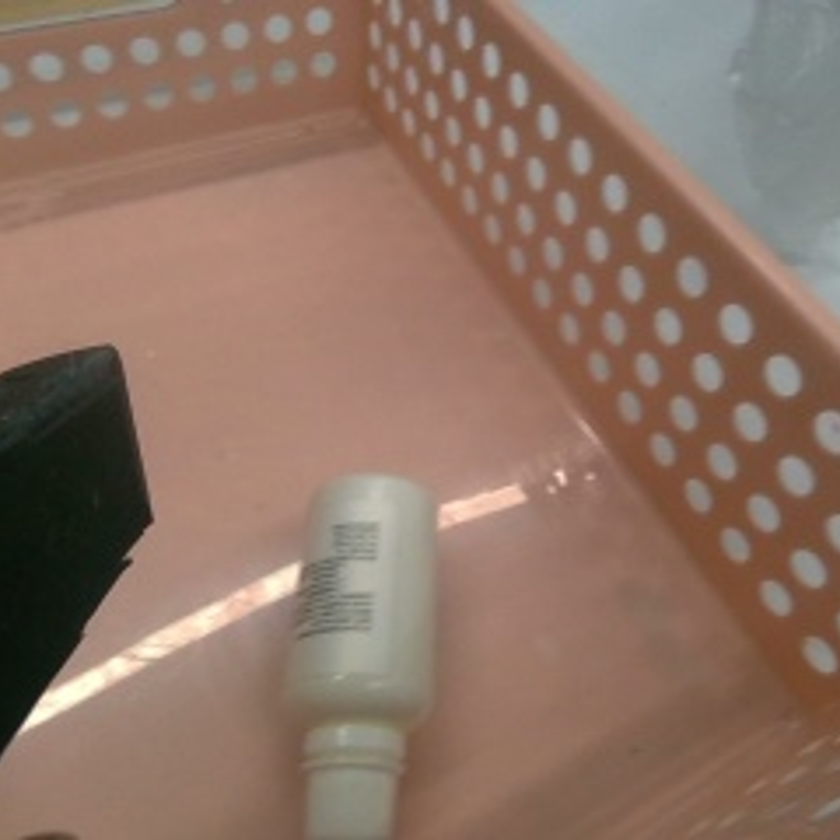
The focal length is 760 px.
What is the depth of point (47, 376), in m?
0.075
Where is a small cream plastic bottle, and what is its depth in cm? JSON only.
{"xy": [362, 624], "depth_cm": 15.2}
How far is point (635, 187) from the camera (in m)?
0.173
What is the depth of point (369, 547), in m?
0.162
